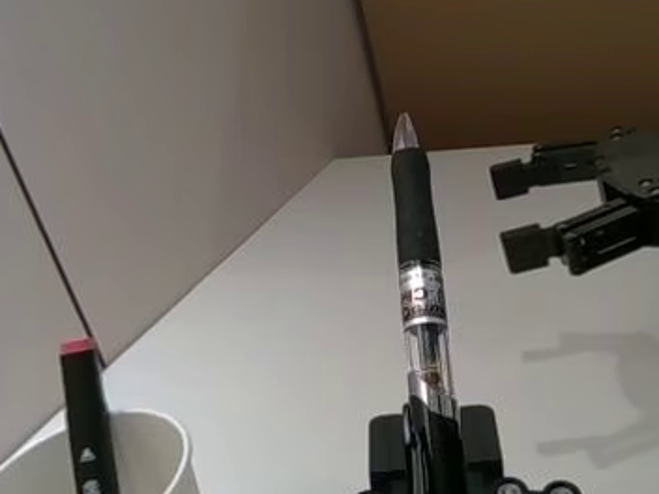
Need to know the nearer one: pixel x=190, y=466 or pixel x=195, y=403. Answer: Pixel x=190, y=466.
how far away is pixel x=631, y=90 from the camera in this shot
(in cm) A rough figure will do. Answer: 74 cm.
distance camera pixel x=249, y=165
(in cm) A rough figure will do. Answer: 75 cm.
